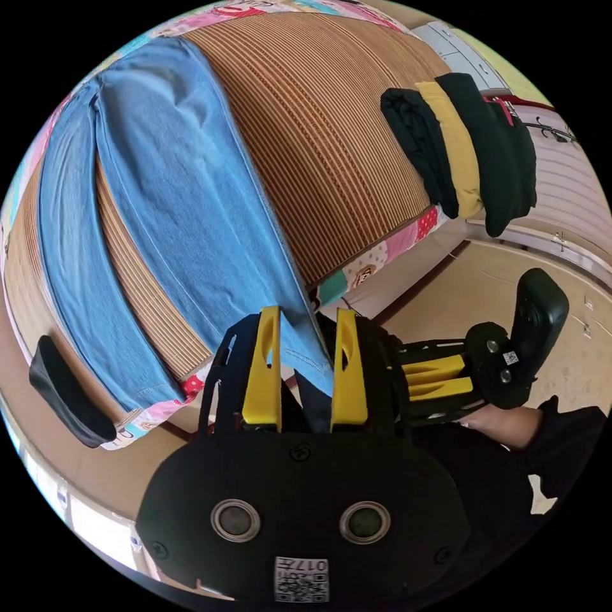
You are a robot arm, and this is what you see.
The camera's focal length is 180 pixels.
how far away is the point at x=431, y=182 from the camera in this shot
about 34.0 centimeters
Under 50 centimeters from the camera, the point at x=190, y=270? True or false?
true
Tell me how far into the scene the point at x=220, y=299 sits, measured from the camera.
about 27.8 centimeters
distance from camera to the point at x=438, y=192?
about 35.3 centimeters
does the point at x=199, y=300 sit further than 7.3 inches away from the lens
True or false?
true
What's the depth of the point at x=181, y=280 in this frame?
about 25.2 centimeters
